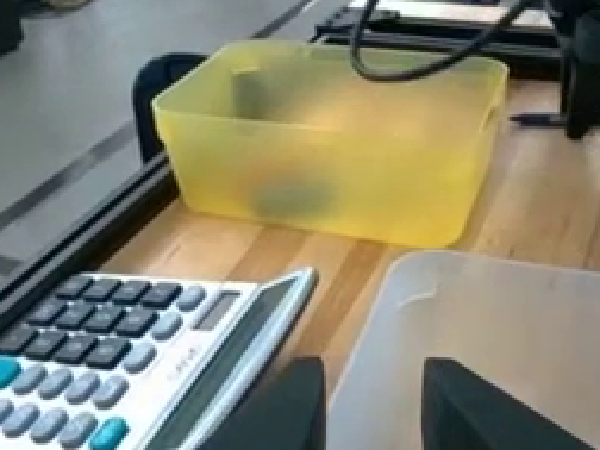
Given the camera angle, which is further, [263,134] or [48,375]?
[263,134]

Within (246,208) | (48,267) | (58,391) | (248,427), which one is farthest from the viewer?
(246,208)

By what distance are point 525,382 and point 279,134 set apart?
176 millimetres

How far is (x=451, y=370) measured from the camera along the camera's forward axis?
0.10 m

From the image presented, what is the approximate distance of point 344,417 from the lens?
0.25 m

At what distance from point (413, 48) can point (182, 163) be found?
284mm

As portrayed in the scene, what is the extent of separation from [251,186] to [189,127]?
0.05 m

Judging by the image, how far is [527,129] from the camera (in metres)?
0.54

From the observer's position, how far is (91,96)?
3007mm

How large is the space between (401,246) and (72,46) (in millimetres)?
3365

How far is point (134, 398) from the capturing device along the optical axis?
0.970ft

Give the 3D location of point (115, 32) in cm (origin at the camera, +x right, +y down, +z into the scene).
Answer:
(-86.1, -89.6, 366.1)

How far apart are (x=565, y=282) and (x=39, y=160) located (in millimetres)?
2483

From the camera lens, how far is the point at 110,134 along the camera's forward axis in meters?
2.70

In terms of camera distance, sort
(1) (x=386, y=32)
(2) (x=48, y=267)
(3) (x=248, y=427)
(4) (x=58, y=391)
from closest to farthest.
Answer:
(3) (x=248, y=427), (4) (x=58, y=391), (2) (x=48, y=267), (1) (x=386, y=32)

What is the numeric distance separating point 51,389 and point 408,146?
0.20m

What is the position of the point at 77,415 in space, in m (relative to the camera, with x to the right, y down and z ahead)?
(-0.084, 0.072, 0.290)

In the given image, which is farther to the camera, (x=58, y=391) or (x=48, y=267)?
(x=48, y=267)

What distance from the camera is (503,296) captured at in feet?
0.97

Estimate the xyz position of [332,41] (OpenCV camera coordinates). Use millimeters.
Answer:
(27, -156, 667)

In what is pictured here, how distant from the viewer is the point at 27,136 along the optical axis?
8.991 feet

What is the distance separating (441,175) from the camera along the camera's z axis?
0.39 meters

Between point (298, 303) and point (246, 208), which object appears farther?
point (246, 208)
